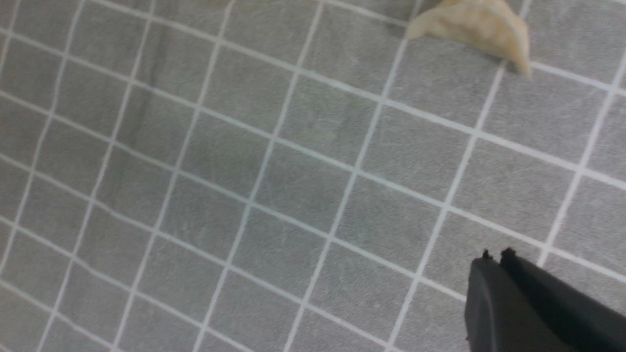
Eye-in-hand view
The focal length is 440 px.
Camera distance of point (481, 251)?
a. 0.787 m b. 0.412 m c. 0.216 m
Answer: c
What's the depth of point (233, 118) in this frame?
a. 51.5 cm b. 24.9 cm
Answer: b
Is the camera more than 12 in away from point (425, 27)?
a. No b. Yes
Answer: a
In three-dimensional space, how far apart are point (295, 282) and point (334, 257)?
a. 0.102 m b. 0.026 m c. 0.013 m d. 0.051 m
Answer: b
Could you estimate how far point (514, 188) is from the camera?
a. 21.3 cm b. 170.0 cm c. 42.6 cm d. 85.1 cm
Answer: a
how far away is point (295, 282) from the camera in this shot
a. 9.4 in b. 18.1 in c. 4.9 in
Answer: a
